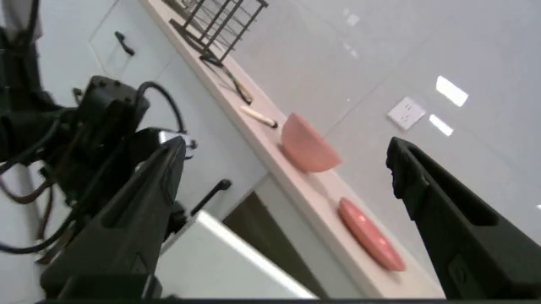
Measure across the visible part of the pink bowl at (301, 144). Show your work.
True size ≈ 12.5 cm
Edge pixels: (283, 126), (327, 170)
Size in the image = √((327 - 283)² + (170 - 126)²) = 62 px
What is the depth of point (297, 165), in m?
0.55
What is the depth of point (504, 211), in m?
0.77
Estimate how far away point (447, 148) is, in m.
0.86
